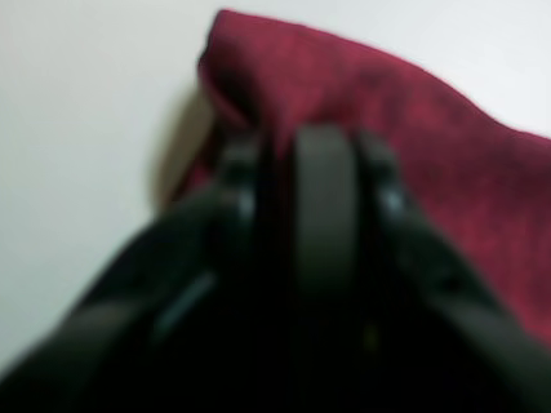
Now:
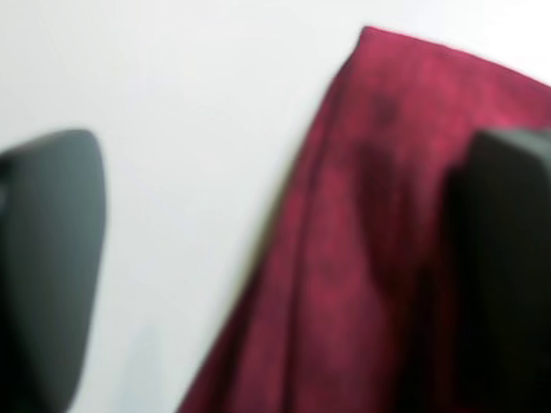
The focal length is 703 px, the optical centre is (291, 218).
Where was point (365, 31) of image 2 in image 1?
[221, 13]
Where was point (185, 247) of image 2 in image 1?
[39, 232]
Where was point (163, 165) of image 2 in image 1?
[20, 150]
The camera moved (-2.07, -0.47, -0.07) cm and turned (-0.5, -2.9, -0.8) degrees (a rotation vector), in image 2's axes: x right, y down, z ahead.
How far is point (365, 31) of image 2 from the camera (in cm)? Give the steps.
Match in image 1: (221, 13)
Lens distortion: small
Corrected for the turn = (221, 13) rotated by (0.5, 2.9, 0.8) degrees = (260, 6)
Shift in x = 260 − 365 = -105 px
Pixels from centre = 260 − 291 = -31 px
Depth = (focal length × move right − pixels from centre × move ahead) / shift = (703 × (-2.07) − (-31) × (-0.07)) / (-105) = (-1455.21 − 2.17) / (-105) = -1457.38 / (-105) = 13.9 cm
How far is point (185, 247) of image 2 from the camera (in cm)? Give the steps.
Match in image 1: (39, 232)
Lens distortion: small
Corrected for the turn = (39, 232) rotated by (0.5, 2.9, 0.8) degrees = (78, 222)
Shift in x = 78 − 185 = -107 px
Pixels from centre = 78 − 291 = -213 px
Depth = (focal length × move right − pixels from centre × move ahead) / shift = (703 × (-2.07) − (-213) × (-0.07)) / (-107) = (-1455.21 − 14.91) / (-107) = -1470.12 / (-107) = 13.7 cm
